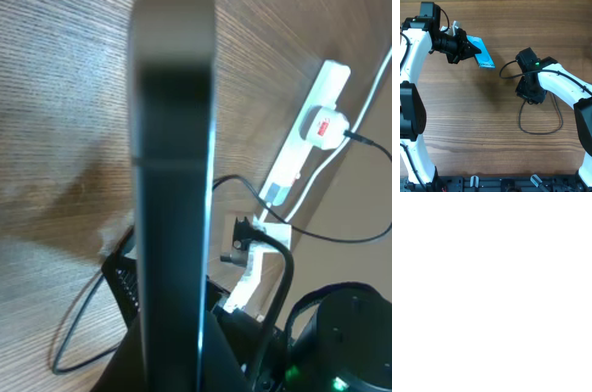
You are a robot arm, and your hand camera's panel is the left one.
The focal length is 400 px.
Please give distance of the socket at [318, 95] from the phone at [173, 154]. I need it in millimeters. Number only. 516
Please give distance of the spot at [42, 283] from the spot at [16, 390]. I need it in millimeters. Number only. 115
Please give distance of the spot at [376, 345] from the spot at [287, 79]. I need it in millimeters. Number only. 315
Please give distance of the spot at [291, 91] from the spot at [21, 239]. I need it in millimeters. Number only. 355
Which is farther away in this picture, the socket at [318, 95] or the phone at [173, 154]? socket
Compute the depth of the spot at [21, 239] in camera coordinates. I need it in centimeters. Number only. 24.4
